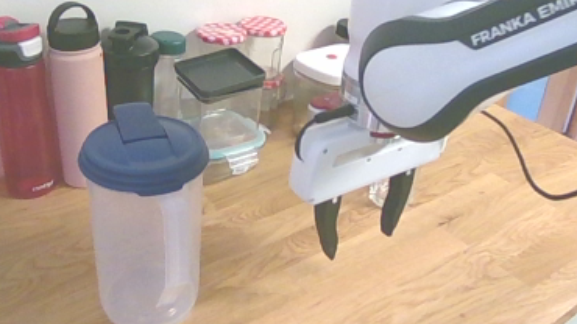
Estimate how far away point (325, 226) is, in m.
0.67
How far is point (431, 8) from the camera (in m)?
0.54
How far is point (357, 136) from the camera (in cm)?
60.9
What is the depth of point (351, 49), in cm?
59.3
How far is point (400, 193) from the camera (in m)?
0.70
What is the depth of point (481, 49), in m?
0.41
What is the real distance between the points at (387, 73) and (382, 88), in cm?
1.2
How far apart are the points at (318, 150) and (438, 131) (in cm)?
15.5
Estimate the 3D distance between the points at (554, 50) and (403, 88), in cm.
10.5
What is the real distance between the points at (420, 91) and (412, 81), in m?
0.009
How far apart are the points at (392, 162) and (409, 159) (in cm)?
2.6
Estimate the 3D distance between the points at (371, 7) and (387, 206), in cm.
27.2
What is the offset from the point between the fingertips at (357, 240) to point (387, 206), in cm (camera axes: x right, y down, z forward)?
3.6, -4.0, 0.4
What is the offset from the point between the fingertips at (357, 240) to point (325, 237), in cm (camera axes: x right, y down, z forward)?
-4.2, -1.1, -3.6
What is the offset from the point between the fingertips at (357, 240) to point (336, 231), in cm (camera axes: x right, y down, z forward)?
-3.2, -2.1, -4.9
